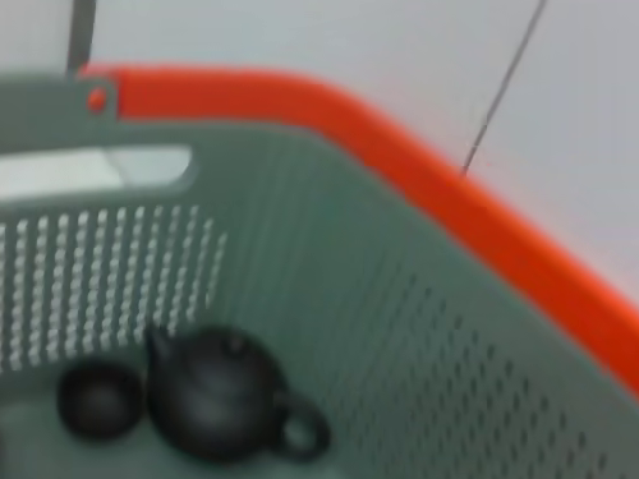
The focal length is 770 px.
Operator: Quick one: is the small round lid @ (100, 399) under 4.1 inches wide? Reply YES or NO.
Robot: YES
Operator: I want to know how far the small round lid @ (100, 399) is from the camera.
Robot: 42.7 centimetres
